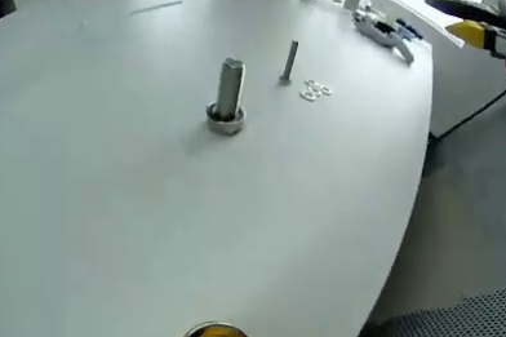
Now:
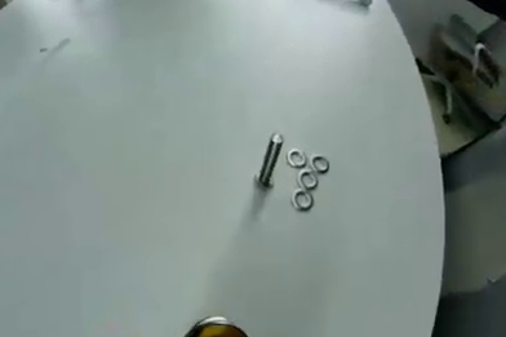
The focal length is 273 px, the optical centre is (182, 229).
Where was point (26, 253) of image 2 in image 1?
[111, 67]
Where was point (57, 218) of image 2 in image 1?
[144, 59]
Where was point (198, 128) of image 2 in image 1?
[252, 54]
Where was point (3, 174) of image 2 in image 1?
[111, 39]
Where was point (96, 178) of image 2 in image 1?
[179, 52]
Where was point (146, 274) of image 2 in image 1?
[192, 87]
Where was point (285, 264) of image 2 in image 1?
[287, 112]
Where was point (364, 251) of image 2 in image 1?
[347, 134]
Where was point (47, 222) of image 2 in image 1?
[135, 59]
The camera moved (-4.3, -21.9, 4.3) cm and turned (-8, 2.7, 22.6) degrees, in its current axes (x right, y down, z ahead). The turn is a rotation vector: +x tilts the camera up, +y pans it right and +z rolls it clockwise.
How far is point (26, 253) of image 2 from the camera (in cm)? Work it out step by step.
Same point in image 1: (111, 67)
Lens distortion: too large to triangulate
Depth by eye: about 22.5 cm
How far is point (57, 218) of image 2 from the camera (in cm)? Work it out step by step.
Same point in image 1: (144, 59)
Lens distortion: too large to triangulate
Depth by eye: about 23.3 cm
